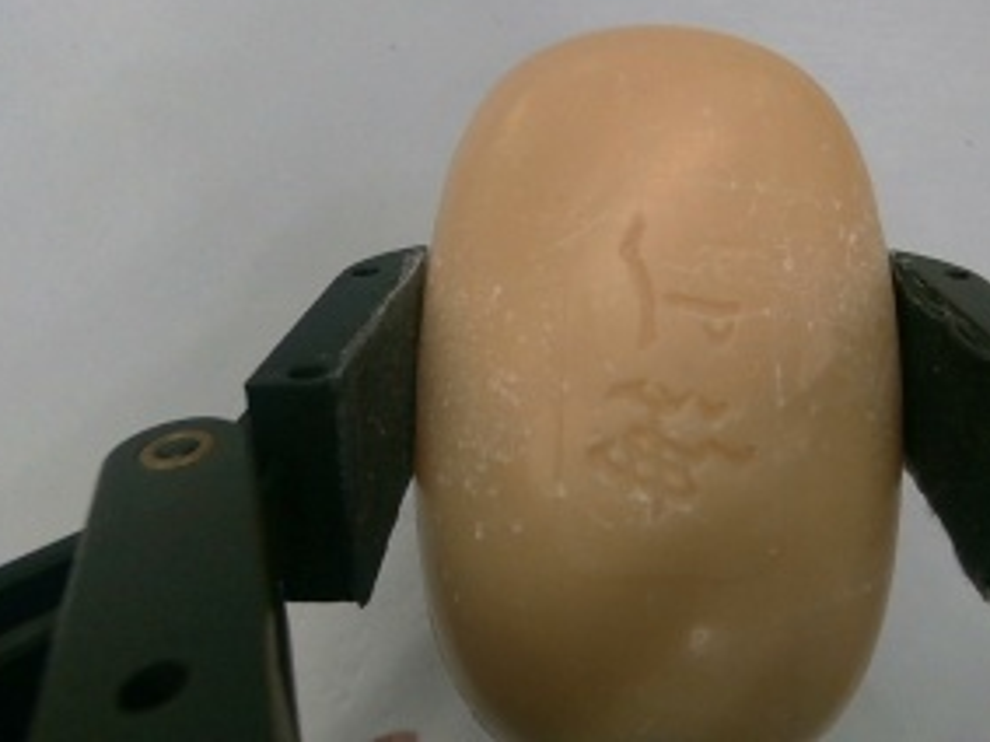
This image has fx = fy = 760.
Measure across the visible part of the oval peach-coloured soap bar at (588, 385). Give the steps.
True span ≈ 5.7 cm
Endpoints: (421, 385), (897, 385)
Span in pixels = 897 − 421 = 476 px
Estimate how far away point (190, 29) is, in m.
0.167
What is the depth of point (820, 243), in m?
0.089
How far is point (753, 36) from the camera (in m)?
0.172
